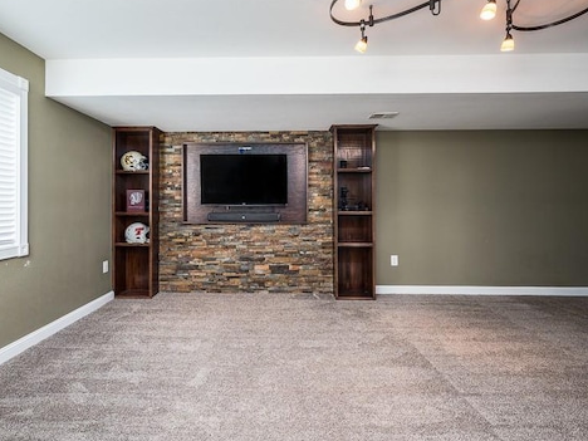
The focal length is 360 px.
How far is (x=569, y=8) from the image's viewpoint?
92.6 inches

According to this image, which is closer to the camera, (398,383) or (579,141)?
(398,383)

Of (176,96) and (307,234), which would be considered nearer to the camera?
(176,96)

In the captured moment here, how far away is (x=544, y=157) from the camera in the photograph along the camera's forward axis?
15.5 feet

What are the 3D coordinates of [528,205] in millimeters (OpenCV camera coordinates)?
(2945, -200, 4749)

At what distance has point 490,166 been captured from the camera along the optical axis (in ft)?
15.5

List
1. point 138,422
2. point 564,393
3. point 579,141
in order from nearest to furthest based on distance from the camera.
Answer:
point 138,422
point 564,393
point 579,141

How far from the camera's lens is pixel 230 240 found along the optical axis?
4652 mm

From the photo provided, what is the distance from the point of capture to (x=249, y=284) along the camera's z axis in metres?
4.67

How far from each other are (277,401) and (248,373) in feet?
1.30

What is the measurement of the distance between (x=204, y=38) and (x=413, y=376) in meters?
2.82

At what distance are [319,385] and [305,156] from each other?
2965mm

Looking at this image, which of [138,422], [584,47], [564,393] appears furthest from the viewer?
[584,47]

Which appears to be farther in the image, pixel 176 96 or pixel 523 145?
pixel 523 145

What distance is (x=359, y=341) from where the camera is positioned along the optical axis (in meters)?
3.09

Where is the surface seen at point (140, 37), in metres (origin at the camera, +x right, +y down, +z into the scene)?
(-1.15, -1.37, 2.55)

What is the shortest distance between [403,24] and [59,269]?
3.49 metres

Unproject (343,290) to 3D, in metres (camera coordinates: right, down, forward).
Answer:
(0.62, 0.90, 4.67)

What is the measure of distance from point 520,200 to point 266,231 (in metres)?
3.25

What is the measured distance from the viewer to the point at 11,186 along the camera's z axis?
102 inches

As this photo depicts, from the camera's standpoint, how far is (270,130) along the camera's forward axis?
14.8 feet

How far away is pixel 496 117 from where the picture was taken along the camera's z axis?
4013 millimetres

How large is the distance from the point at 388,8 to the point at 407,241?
120 inches
